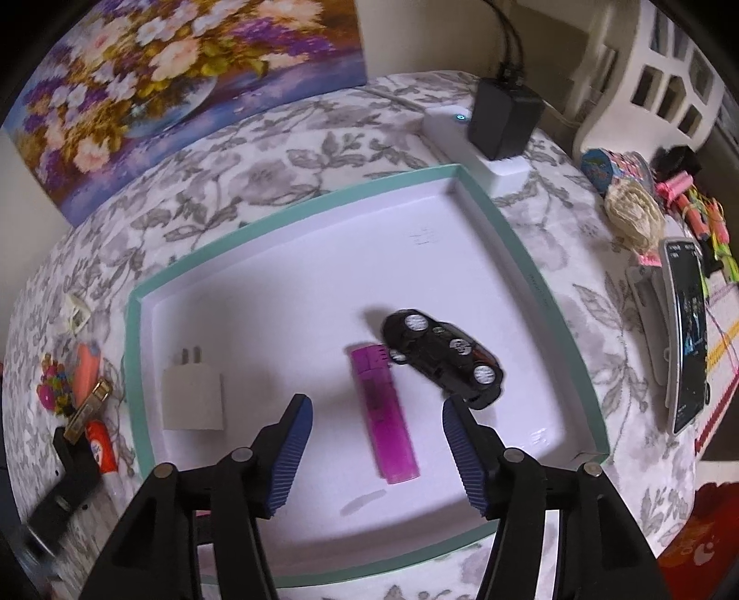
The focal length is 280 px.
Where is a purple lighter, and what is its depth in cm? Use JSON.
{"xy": [383, 415], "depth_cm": 15.3}
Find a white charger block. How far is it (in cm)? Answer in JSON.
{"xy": [193, 403], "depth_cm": 14.3}
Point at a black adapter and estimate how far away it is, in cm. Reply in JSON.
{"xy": [500, 117], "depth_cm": 15.0}
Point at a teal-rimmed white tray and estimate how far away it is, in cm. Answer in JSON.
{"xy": [530, 273], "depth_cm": 16.2}
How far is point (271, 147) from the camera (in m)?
0.25
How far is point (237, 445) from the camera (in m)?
0.16
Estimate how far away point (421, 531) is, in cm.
13.6
